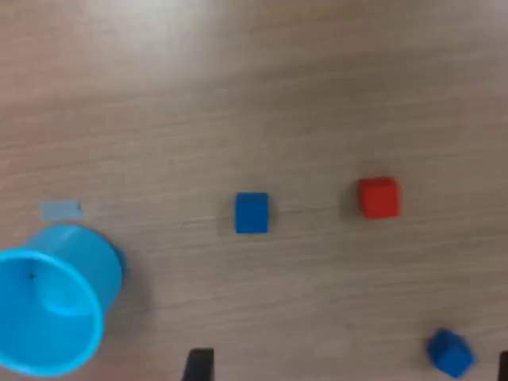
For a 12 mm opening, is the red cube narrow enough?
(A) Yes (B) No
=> (B)
